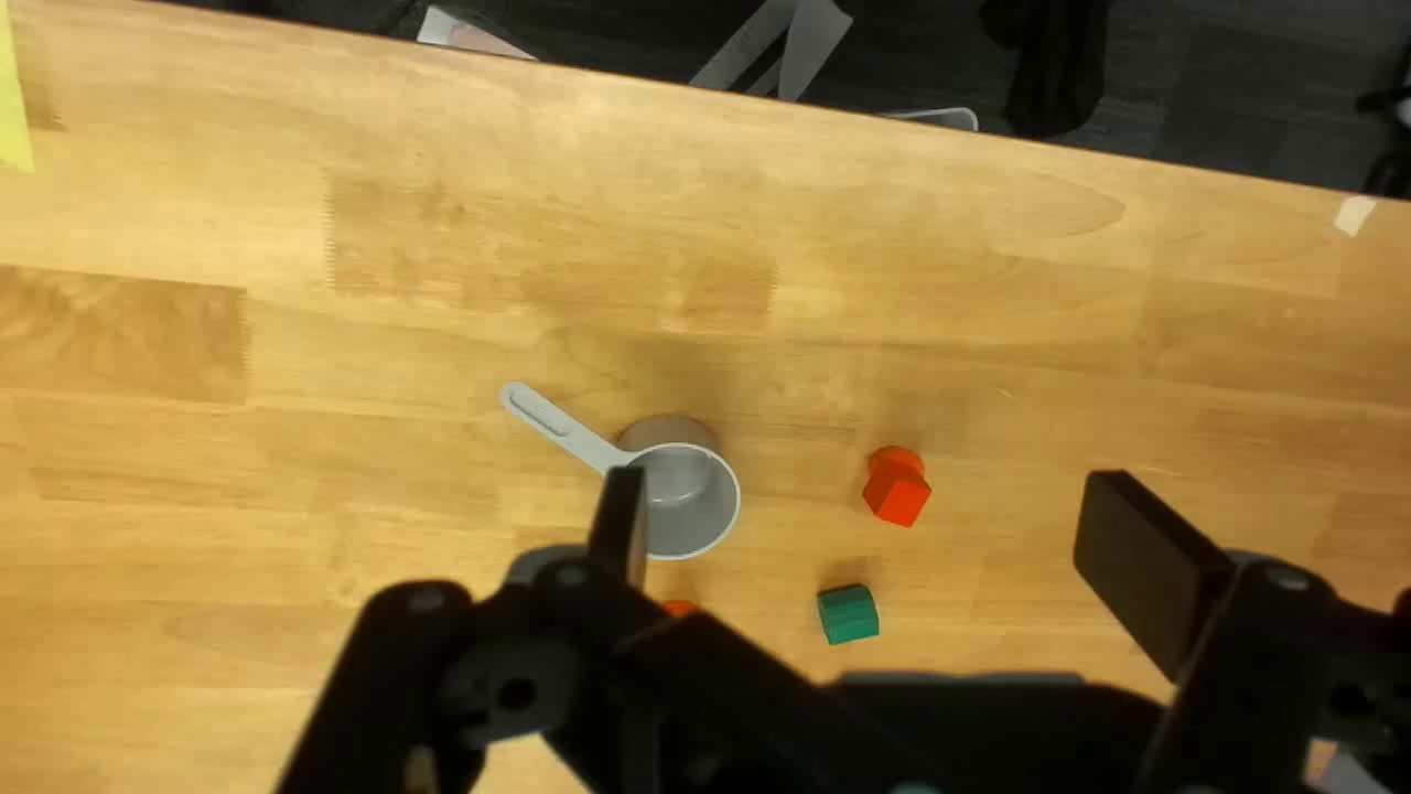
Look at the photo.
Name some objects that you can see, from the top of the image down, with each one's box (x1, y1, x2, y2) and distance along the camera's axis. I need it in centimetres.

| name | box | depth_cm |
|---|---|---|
| yellow paper | [0, 0, 34, 173] | 43.5 |
| gray measuring cup | [500, 383, 741, 559] | 57.2 |
| orange object | [863, 447, 931, 527] | 53.6 |
| green block | [818, 584, 880, 645] | 60.7 |

